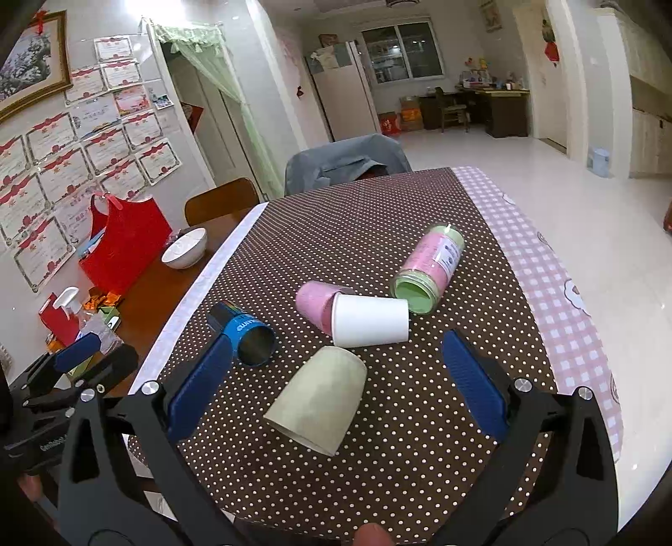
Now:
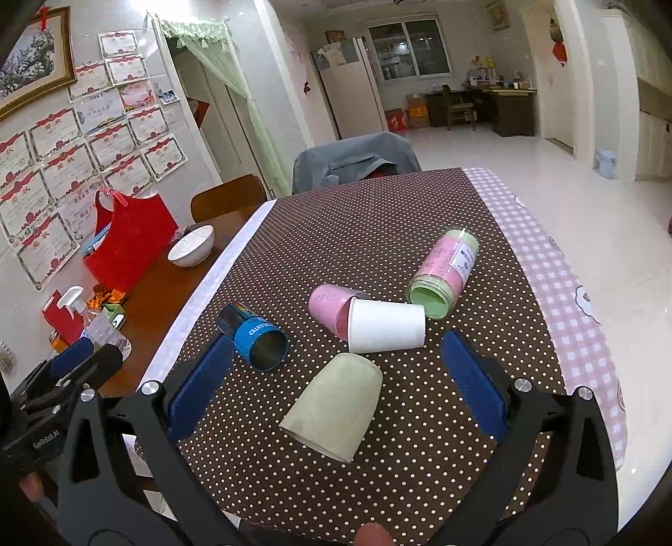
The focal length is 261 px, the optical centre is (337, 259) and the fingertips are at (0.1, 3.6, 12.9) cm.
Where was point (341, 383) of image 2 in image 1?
[324, 377]
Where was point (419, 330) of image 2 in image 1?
[403, 325]
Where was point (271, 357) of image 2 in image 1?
[261, 353]
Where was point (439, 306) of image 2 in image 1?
[424, 301]
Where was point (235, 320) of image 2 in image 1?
[224, 317]
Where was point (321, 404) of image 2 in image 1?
[305, 398]
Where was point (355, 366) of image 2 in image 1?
[339, 360]
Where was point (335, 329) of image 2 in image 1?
[321, 325]
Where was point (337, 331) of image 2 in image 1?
[323, 327]
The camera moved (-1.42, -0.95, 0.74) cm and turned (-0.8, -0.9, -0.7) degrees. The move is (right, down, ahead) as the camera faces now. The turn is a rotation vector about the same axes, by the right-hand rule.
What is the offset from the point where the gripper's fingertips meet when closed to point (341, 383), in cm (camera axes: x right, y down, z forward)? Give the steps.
In image 1: (324, 377)
Lens distortion: too large to triangulate
Depth by eye ≈ 22.9 cm
Right of the camera ≈ 0.4 cm
Down from the camera ≈ 11.9 cm
Offset = (right, down, depth) − fingertips = (0.4, 11.9, 22.9) − (0.1, 3.6, 12.9) = (0.3, 8.3, 10.0) cm
Would the fingertips close on that exact spot? no
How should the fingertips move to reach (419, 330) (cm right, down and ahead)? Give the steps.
In image 1: (403, 325)
Lens distortion: too large to triangulate
Depth by eye ≈ 27.5 cm
Right of the camera ≈ 9.3 cm
Down from the camera ≈ 8.0 cm
Offset = (right, down, depth) − fingertips = (9.3, 8.0, 27.5) − (0.1, 3.6, 12.9) = (9.2, 4.4, 14.6) cm
Would the fingertips close on that exact spot? no
